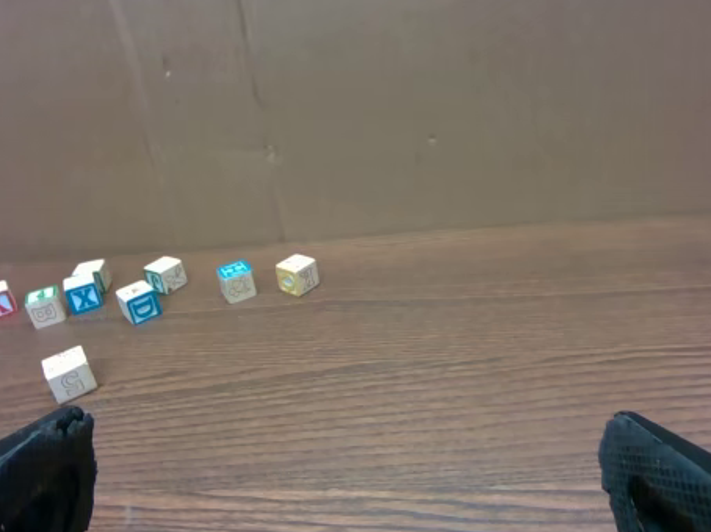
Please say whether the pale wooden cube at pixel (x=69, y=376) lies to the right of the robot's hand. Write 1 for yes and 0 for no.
0
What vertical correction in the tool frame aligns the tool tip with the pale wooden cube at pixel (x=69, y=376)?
Down 0.187 m.
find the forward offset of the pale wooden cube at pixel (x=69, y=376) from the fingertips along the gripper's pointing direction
0.250 m.
